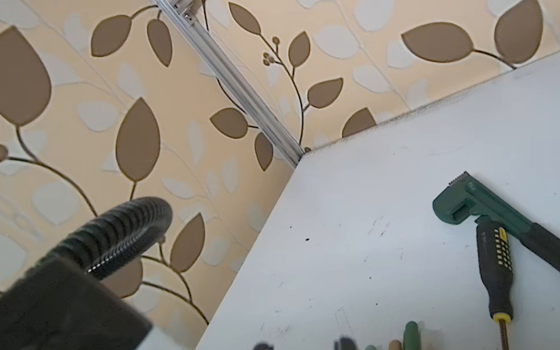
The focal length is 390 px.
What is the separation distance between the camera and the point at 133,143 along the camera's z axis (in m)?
0.730

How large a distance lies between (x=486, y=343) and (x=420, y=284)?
0.095m

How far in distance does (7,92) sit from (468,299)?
0.683 m

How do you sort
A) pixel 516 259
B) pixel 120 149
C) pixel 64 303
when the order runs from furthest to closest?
pixel 120 149 > pixel 516 259 > pixel 64 303

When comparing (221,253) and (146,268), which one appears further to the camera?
(221,253)

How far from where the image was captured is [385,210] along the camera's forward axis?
555 millimetres

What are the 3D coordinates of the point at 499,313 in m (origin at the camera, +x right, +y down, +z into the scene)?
(0.184, 0.106, 0.325)

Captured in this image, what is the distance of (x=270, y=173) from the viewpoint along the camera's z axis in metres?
0.923

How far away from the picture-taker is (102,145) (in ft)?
2.276

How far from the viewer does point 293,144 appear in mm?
941

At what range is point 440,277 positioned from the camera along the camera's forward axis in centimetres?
41.1

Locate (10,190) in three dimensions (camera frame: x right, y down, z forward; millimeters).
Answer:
(-390, 18, 599)

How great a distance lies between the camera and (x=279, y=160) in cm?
94.8

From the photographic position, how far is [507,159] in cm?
45.5

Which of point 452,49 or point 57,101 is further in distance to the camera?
point 57,101

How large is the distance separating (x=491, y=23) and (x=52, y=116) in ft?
2.322

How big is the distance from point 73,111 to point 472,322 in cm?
65.0

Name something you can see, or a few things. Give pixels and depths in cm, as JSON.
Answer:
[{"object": "black-handled screwdriver", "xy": [498, 265], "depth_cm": 34.4}]
